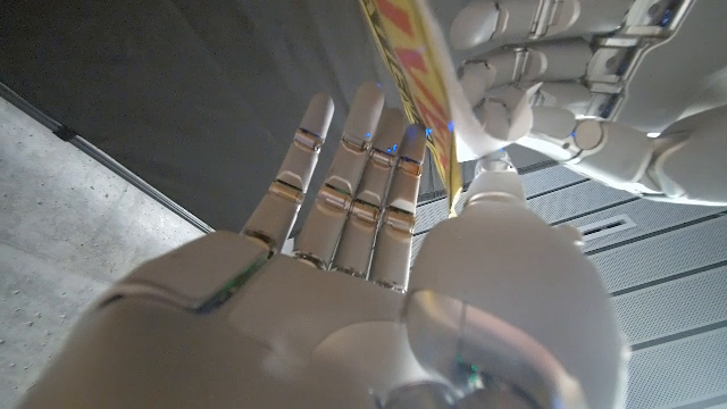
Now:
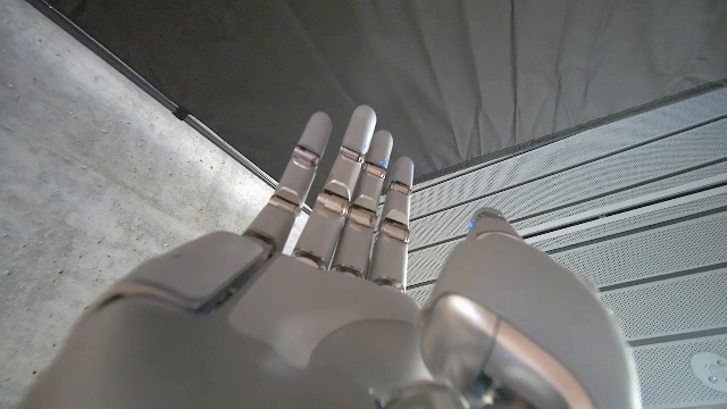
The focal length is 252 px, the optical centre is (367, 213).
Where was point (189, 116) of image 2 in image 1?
[76, 137]
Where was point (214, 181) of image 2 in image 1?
[108, 211]
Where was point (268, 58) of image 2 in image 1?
[177, 88]
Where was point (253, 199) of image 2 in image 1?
[162, 232]
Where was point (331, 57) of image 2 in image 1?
[248, 95]
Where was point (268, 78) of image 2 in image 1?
[178, 108]
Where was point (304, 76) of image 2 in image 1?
[220, 110]
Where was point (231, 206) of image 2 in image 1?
[128, 241]
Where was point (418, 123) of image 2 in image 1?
hidden
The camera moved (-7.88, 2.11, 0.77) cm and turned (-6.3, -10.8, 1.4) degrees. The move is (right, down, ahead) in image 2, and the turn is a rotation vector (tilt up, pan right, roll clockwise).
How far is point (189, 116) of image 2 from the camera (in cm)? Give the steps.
Same point in image 1: (76, 137)
Lens distortion: small, but non-square pixels can throw off triangulation
Depth by eye ~ 64.3 cm
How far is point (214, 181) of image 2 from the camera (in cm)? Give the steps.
Same point in image 1: (108, 211)
Lens distortion: small
Corrected for the turn = (108, 211) rotated by (6.3, 10.8, -1.4) degrees = (189, 190)
Shift in x = 189 - 214 = -25 px
Pixels from centre = 189 - 367 = -178 px
Depth = (focal length * move right - pixels from centre * move ahead) / shift = (252 * (-7.88) - (-178) * 0.77) / (-25) = (-1985.76 - (-137.06)) / (-25) = -1848.7 / (-25) = 73.9 cm
